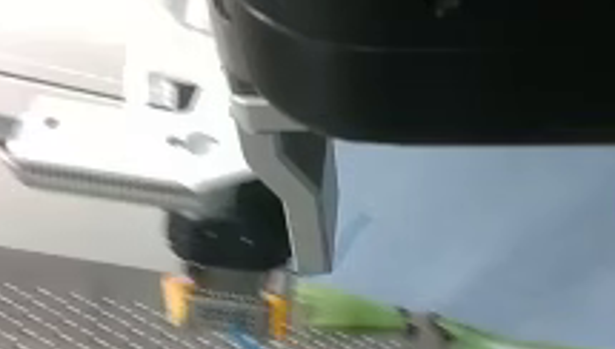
Q: How far into the scene is the spot at pixel (470, 164), counting from the camera?
[A] 95.4 cm [B] 207.1 cm
A: A
Q: Pick the farther one: the spot at pixel (410, 281) or the spot at pixel (235, 296).
[A] the spot at pixel (410, 281) [B] the spot at pixel (235, 296)
A: A
Q: Looking at this photo, is the spot at pixel (81, 10) farther from the camera than the spot at pixel (64, 147)?
[A] Yes [B] No
A: A
Q: How much distance separates the camera from the spot at pixel (201, 210)?
[A] 7.5 cm [B] 12.7 cm [C] 21.3 cm [D] 35.9 cm
A: D
Q: Please determine how far apart the spot at pixel (410, 281) and the spot at pixel (64, 147) are.
[A] 71.7 cm [B] 103.5 cm [C] 49.7 cm
A: C
Q: The spot at pixel (64, 38) — depth?
[A] 112.4 cm [B] 206.4 cm
A: A
